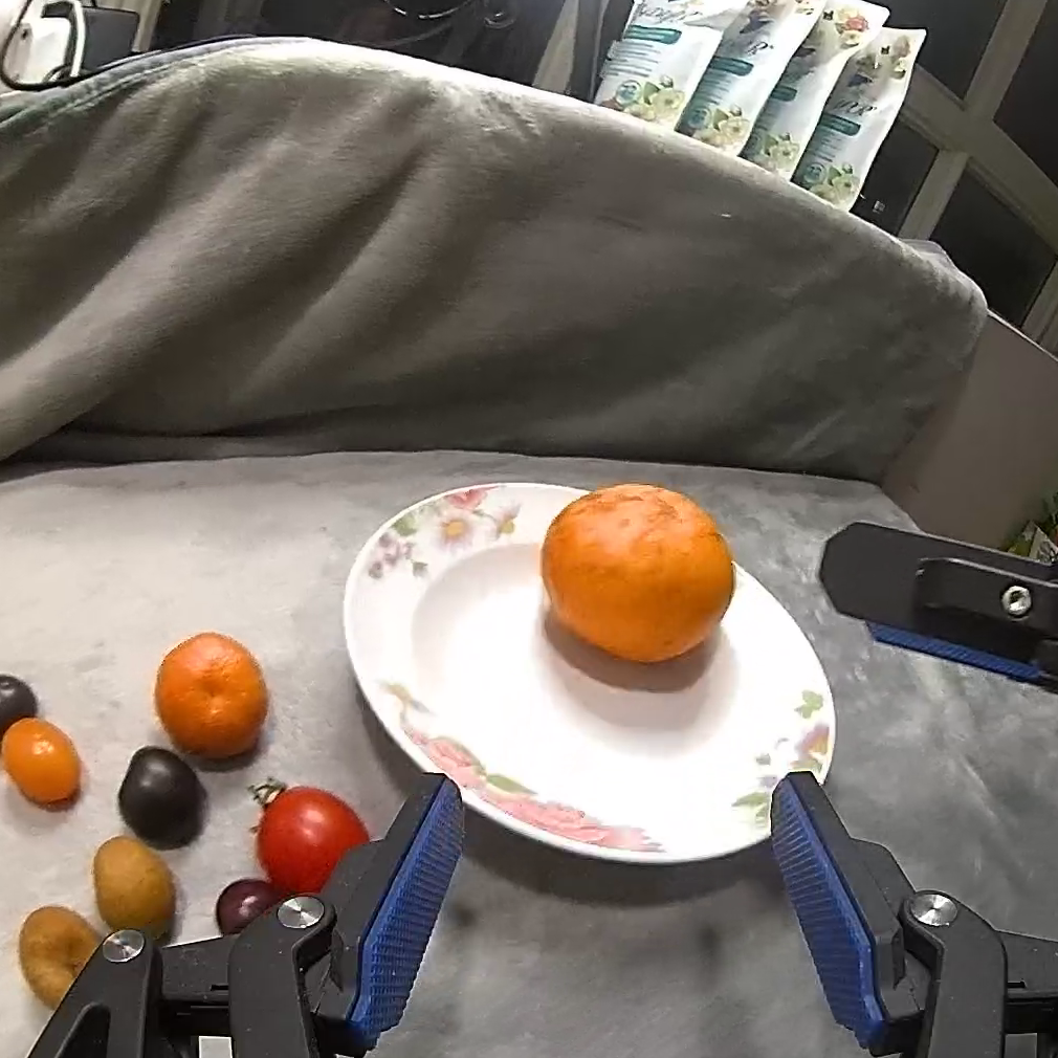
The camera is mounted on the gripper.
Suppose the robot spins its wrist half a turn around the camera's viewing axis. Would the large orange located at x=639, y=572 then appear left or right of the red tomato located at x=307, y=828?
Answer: left
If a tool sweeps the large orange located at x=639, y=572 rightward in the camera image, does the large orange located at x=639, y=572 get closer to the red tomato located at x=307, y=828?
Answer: no
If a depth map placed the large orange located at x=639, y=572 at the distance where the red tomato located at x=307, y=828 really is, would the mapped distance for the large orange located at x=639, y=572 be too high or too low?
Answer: too low
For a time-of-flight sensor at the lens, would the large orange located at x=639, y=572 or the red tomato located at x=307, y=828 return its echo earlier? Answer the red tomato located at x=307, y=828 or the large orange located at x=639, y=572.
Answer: the red tomato
